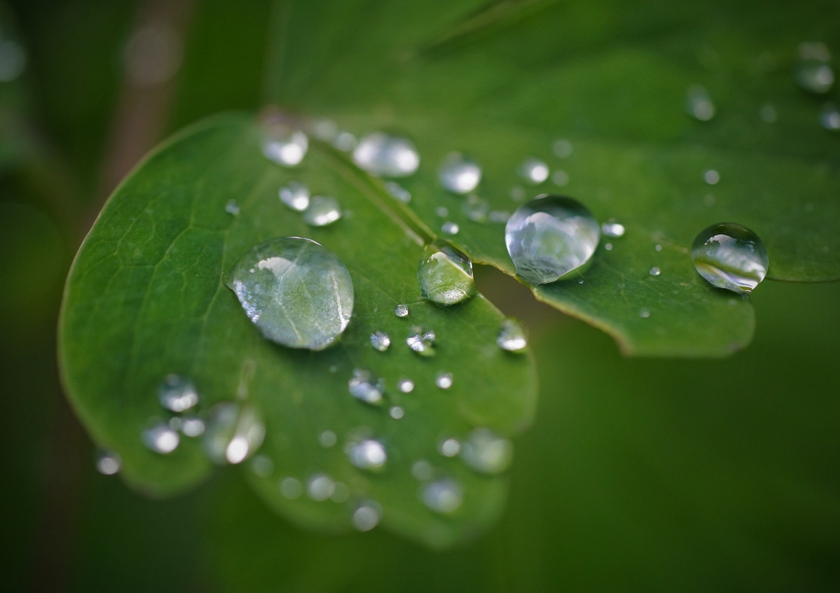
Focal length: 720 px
- What's the distance from my viewpoint to the transparent water bead near x=294, y=292 in cm? Tell me briefly.
- I'd say 3.1 cm.
- Can you estimate how wide the green leaf near x=228, y=358 actually is in cm? Tell me briefly.
- 2.2 cm wide.
- What's the 3D distance the green leaf near x=228, y=358 to the transparent water bead near x=294, y=292 in cm? Tell me briefly.
- Estimated: 0.4 cm.
- camera to the green leaf near x=228, y=358 distance pls
Report lengths in cm. Tell me briefly.
- Roughly 3.2 cm from the viewpoint.
